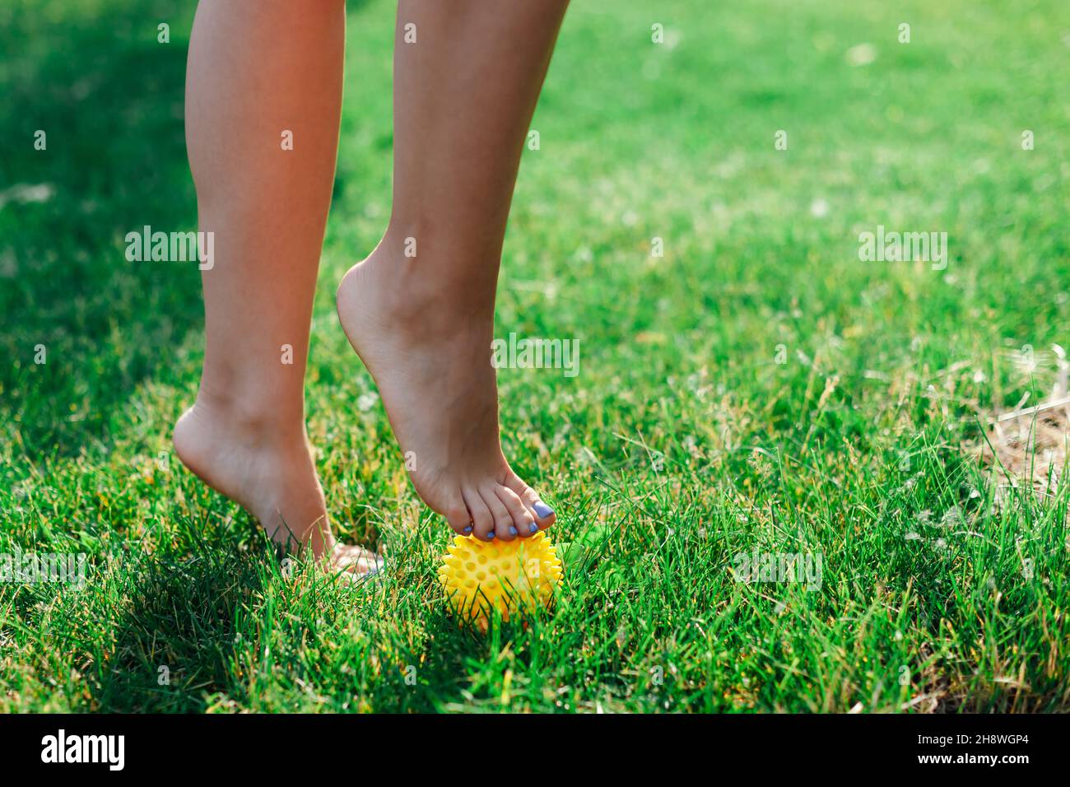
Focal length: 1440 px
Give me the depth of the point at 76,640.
It's roughly 932 mm from the lens.

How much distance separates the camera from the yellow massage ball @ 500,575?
Close to 933 mm.

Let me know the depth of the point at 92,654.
Roughly 925 mm.

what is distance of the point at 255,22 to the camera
It's roughly 970 mm from the lens.

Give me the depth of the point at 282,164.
Somewhere near 998 mm.

